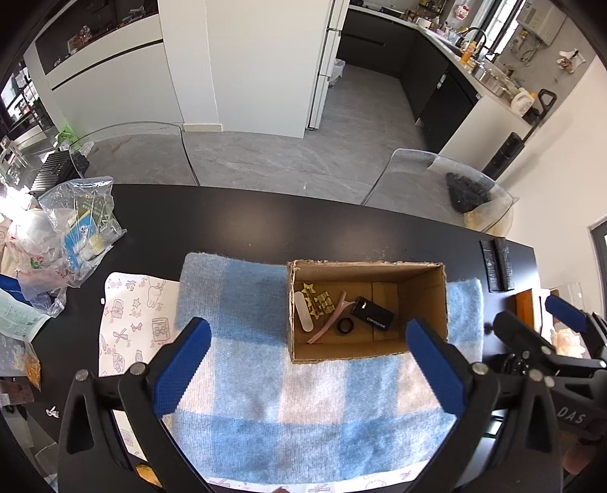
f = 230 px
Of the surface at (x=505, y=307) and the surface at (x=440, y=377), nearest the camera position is the surface at (x=440, y=377).
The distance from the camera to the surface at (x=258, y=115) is 132 cm.
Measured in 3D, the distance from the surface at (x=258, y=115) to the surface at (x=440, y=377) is 161 cm.
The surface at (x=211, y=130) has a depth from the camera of 142 cm.
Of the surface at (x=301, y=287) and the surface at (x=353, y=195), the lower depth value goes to the surface at (x=301, y=287).
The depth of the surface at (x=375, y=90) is 191 cm.
